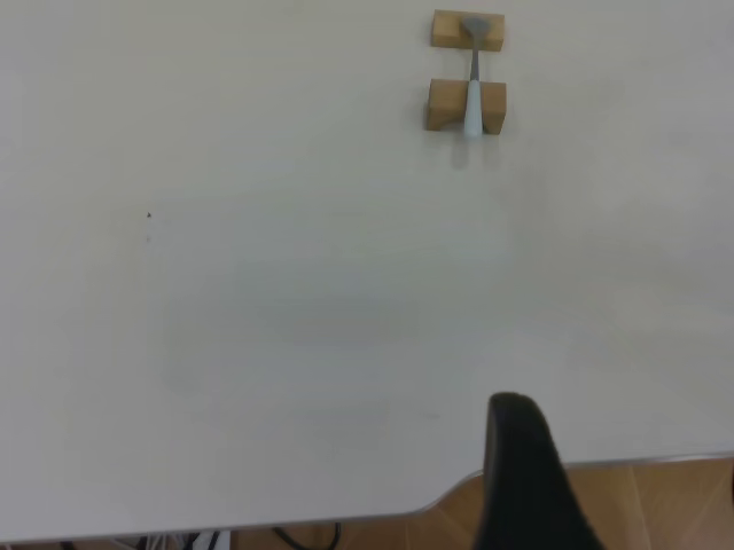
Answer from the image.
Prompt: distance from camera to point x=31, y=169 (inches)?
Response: about 22.0 inches

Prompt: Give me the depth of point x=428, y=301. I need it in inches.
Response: about 20.2 inches

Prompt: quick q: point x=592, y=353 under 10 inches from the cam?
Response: no

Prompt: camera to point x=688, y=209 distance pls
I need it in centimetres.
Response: about 54.9 centimetres

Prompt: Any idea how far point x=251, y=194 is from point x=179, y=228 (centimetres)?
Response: about 6.1 centimetres

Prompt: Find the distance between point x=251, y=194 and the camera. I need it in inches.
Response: about 21.7 inches

